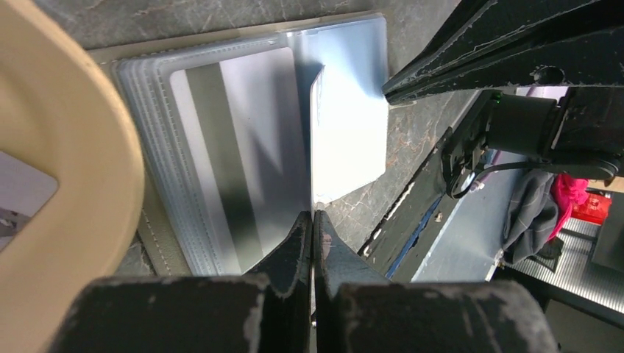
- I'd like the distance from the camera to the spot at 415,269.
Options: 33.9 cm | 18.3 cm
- 33.9 cm
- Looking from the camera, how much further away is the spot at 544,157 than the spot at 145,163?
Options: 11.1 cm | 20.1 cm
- 20.1 cm
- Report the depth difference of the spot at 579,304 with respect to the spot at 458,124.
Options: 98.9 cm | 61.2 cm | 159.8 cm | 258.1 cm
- 258.1 cm
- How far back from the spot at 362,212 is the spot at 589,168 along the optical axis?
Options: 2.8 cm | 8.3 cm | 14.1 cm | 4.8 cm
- 4.8 cm
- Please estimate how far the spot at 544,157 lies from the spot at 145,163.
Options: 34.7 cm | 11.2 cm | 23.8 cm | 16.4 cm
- 34.7 cm
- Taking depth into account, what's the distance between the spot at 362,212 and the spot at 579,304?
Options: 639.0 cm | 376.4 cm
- 376.4 cm
